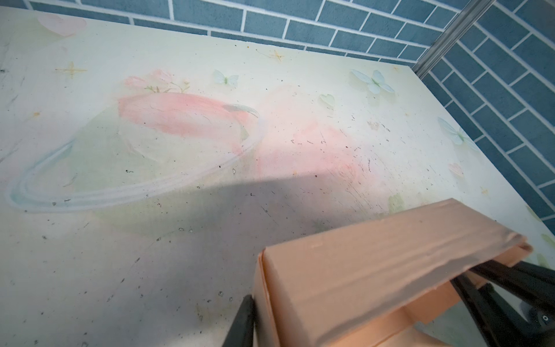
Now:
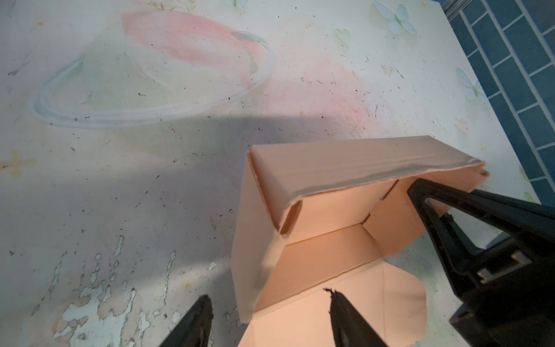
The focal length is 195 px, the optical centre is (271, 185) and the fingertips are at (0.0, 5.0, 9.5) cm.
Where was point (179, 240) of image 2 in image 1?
[155, 339]
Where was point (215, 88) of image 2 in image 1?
[205, 158]
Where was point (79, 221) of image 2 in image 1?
[34, 329]
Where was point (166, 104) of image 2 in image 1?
[154, 178]
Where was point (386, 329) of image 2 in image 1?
out of view
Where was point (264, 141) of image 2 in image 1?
[257, 207]
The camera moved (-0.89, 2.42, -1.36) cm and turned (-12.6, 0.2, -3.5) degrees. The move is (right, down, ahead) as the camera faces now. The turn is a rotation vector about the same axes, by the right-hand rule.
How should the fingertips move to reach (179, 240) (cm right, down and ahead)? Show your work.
Match in image 1: (155, 339)
Lens distortion: small, but non-square pixels can throw off triangulation
Depth by eye ≈ 18.8 cm
Right of the camera ≈ -8.9 cm
Down from the camera ≈ 4.9 cm
Offset = (right, down, depth) - fingertips = (-8.9, 4.9, 18.8) - (0.0, 5.0, 9.5) = (-8.9, -0.1, 9.3) cm
Between the fingers? no
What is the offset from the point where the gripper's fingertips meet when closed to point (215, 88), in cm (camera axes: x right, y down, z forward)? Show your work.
Match in image 1: (205, 158)
Lens distortion: small, but non-square pixels can throw off triangulation
Depth by eye ≈ 24.2 cm
Right of the camera ≈ -7.0 cm
Down from the camera ≈ -11.2 cm
Offset = (right, down, depth) - fingertips = (-7.0, -11.2, 24.2) - (0.0, 5.0, 9.5) = (-7.0, -16.2, 14.7) cm
Between the fingers? no
